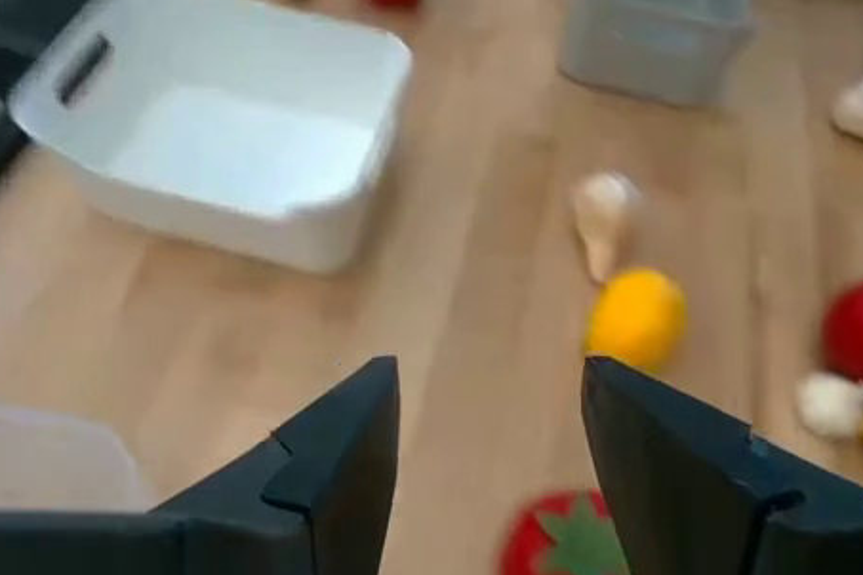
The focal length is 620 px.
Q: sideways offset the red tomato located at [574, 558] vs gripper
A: Right 46 mm.
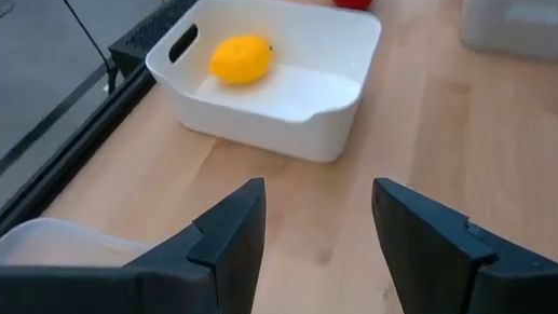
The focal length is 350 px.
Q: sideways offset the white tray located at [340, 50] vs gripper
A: Right 45 mm.
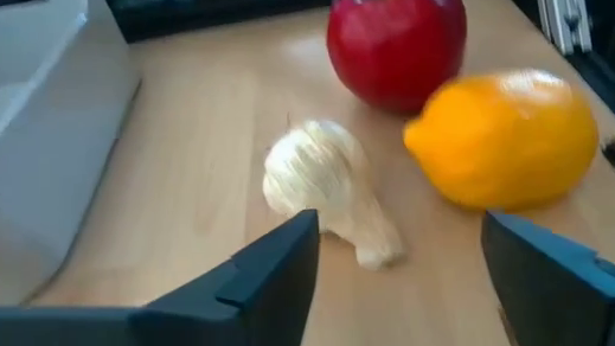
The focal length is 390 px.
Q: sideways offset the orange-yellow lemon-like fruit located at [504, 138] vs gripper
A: Right 37 mm.
